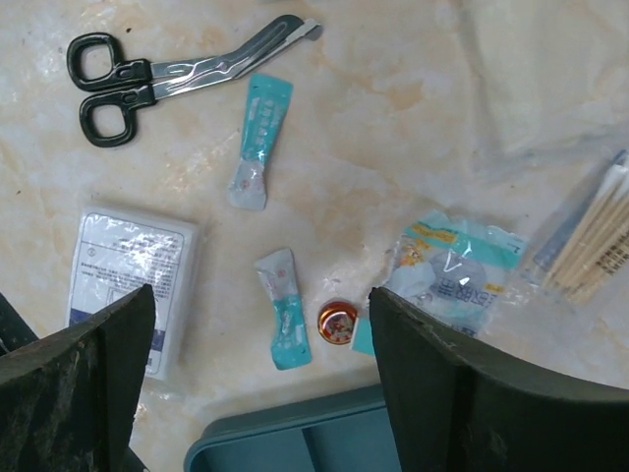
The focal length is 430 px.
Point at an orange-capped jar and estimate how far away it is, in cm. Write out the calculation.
Position in the image: (337, 323)
Edge pixels: (331, 344), (342, 300)
Apparent size = √((342 - 331)² + (344 - 300)²) = 45 px
Physical size ≈ 2.7 cm
Distance from the camera = focal length × physical size / apparent size = 430 × 2.7 / 45 = 25.8 cm
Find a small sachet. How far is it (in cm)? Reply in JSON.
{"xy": [285, 304], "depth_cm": 25.7}
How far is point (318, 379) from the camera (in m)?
0.271
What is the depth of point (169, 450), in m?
0.291
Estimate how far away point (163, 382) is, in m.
0.281
